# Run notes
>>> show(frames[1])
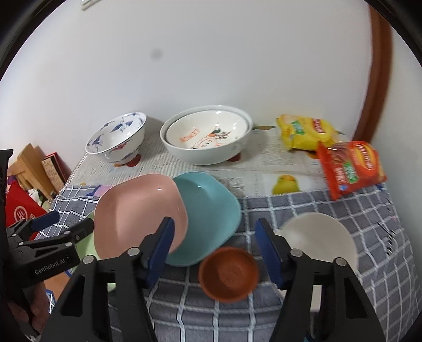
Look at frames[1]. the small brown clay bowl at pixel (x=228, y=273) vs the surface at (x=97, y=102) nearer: the small brown clay bowl at pixel (x=228, y=273)
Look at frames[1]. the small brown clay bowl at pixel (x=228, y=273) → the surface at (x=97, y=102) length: 56cm
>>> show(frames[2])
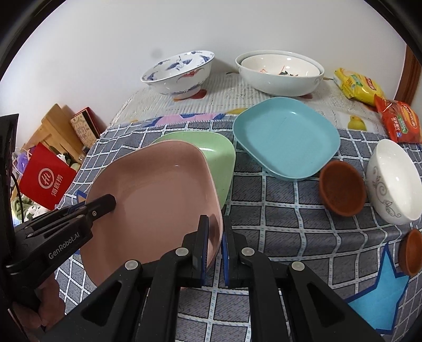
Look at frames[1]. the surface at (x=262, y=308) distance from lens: 15cm
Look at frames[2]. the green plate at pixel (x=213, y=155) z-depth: 21cm
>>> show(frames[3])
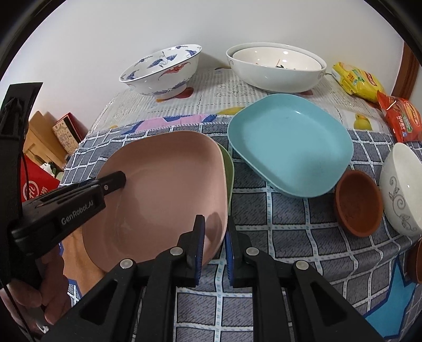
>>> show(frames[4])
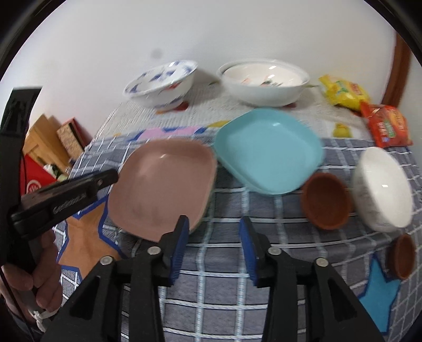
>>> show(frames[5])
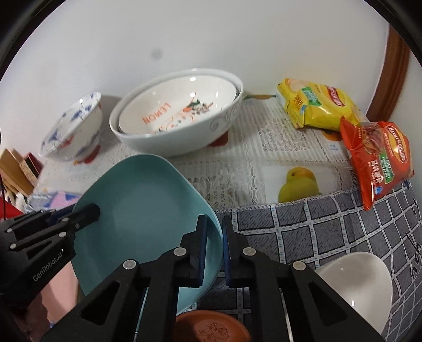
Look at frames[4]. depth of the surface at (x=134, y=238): 18cm
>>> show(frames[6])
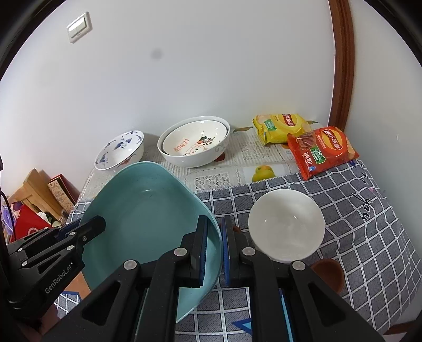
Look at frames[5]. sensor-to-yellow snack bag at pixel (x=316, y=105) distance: 19cm
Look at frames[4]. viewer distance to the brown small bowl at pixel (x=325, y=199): 17cm
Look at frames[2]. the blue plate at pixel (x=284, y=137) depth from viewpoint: 22cm
